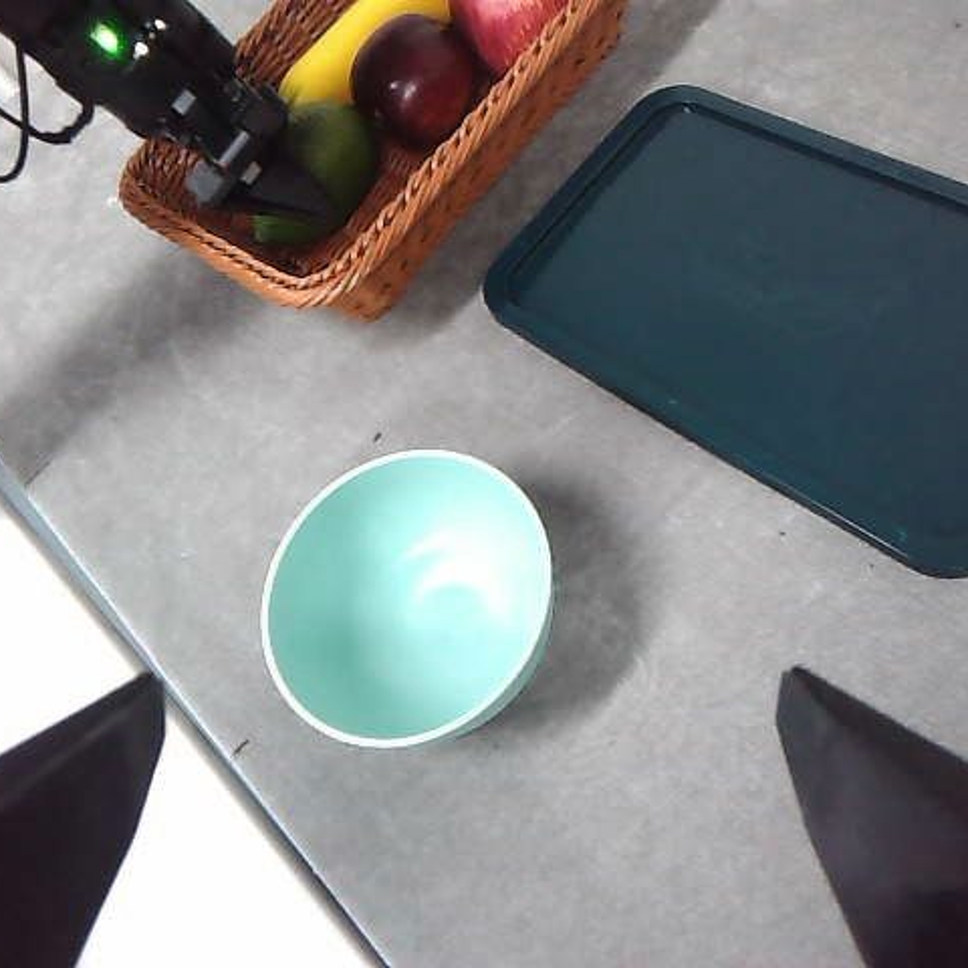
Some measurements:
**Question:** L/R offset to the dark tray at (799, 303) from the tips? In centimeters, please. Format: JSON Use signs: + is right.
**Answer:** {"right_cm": 14.5}

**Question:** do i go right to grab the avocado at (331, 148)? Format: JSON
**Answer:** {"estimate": false}

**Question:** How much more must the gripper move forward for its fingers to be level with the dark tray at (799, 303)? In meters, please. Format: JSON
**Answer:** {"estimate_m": 0.301}

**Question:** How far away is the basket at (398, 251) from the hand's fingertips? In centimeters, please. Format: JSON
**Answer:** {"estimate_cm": 35.7}

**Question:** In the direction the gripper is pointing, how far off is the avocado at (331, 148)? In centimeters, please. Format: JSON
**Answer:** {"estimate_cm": 38.9}

